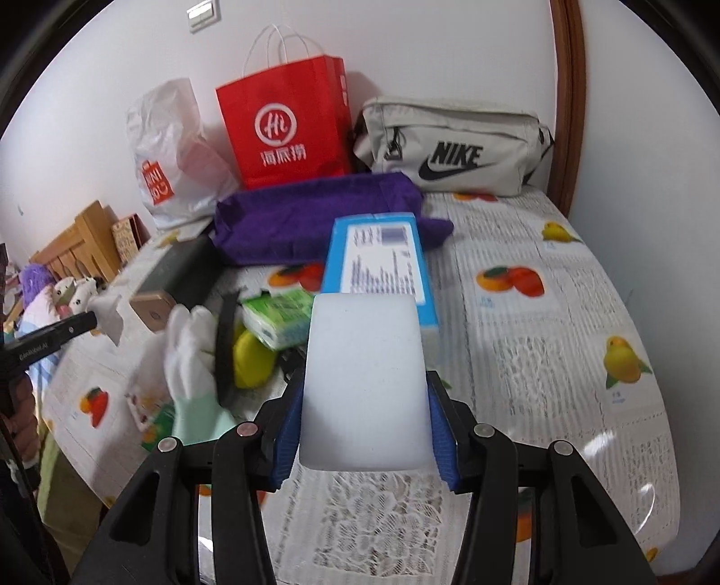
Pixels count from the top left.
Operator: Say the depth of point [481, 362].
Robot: 22.0 cm.
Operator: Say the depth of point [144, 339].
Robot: 28.1 cm.
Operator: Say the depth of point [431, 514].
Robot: 14.1 cm.
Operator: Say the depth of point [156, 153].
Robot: 36.6 cm.
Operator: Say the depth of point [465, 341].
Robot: 23.8 cm.
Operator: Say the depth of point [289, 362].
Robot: 23.6 cm.
